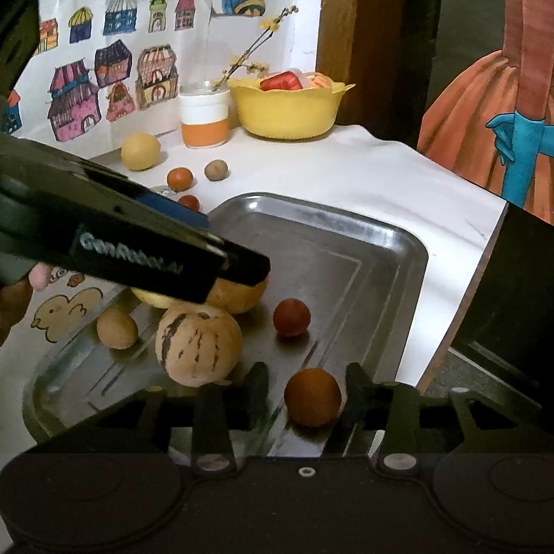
Operator: Using the small brown round fruit at x=311, y=393 as the anchor, which vertical direction in the image is the tray at x=356, y=270? Answer up or down.
Robot: Up
Operator: Hey, quick question: would the small brown round fruit at x=311, y=393 be narrow enough for the gripper if the fingers open to 1.2 centimetres?
Robot: No
Operator: Tell me whether the tray at x=356, y=270 has to head closer to the camera or farther from the camera to reach the small brown round fruit at x=311, y=393.
Robot: Closer
